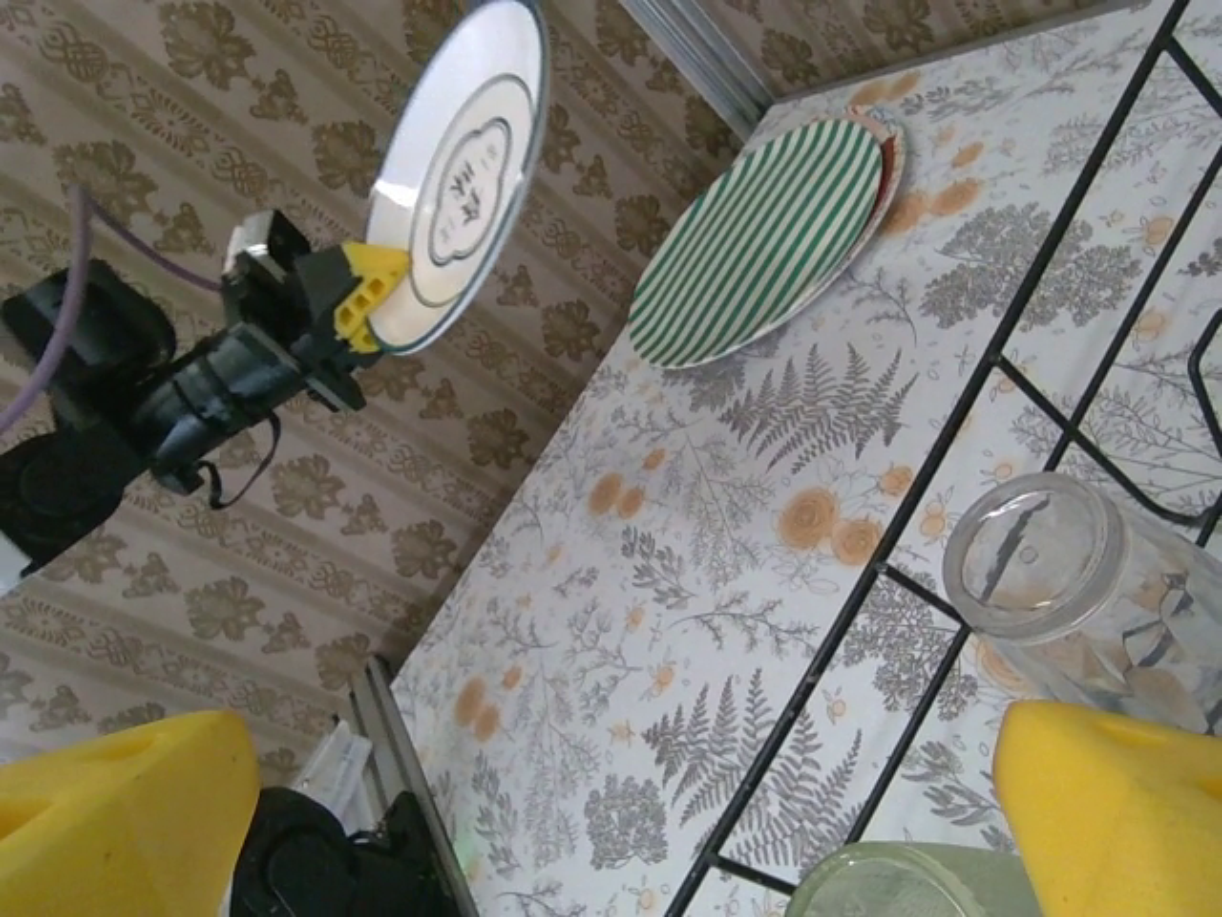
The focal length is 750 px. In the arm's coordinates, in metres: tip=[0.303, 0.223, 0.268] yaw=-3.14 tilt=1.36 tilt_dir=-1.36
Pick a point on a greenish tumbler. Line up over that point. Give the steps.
Greenish tumbler: at (917, 889)
Going straight down, the gripper lands: below the image
Offset right in the image ≈ -0.021 m
Offset up in the image ≈ 0.014 m
Image right, in the arm's axes = (cos(yaw), sin(yaw)) = (cos(-3.14), sin(-3.14)) = (-1.000, -0.002)
Image up, in the arm's axes = (-sin(yaw), cos(yaw)) = (0.002, -1.000)
Move = offset right × image right + offset up × image up = -0.021 × (-1.000, -0.002) + 0.014 × (0.002, -1.000) = (0.021, -0.014) m
Target = tip + move = (0.303, 0.223) + (0.021, -0.014) = (0.324, 0.209) m
Distance to move = √(0.021² + (-0.014)²) = 0.025 m
Lined up to begin with (within 0.02 m)? 0.025 ≥ 0.02, so no
